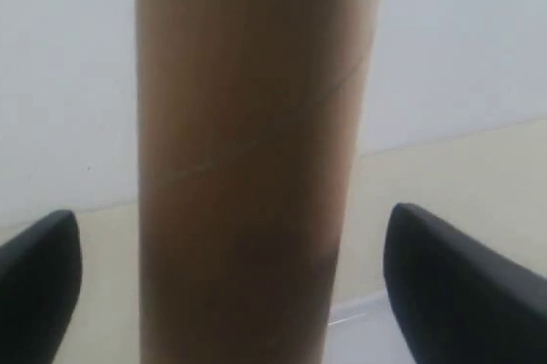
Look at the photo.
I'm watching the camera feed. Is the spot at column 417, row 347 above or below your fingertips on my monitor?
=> below
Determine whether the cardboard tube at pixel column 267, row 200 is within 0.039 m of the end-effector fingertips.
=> yep
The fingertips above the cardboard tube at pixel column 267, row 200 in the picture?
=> nope
